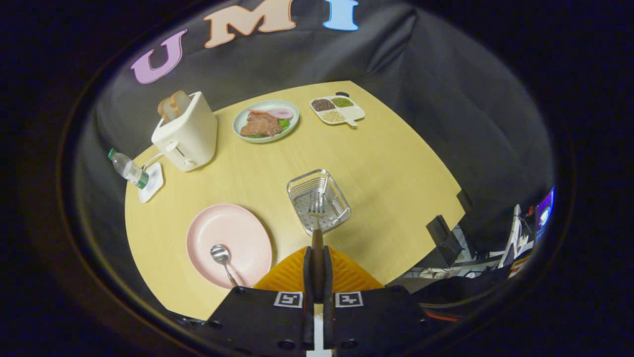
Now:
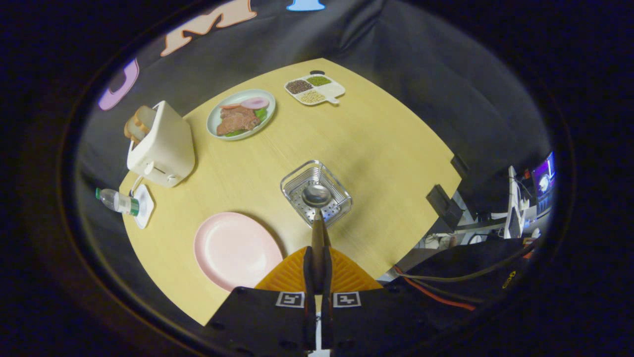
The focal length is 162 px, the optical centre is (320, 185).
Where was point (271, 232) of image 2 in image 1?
[268, 233]
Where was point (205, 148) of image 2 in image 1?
[227, 144]
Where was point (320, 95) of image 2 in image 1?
[340, 116]
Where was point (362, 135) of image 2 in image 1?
[374, 158]
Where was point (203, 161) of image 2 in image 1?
[221, 155]
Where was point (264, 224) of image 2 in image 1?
[264, 224]
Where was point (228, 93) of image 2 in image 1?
[258, 100]
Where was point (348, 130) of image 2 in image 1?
[361, 152]
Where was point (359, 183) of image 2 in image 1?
[362, 202]
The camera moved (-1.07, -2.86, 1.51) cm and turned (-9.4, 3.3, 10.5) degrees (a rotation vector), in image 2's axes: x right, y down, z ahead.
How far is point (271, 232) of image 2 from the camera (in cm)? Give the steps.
Match in image 1: (268, 233)
Lens distortion: too large to triangulate
Estimated depth ≈ 31.2 cm
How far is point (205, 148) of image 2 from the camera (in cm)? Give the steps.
Match in image 1: (227, 144)
Lens distortion: too large to triangulate
Estimated depth ≈ 35.5 cm
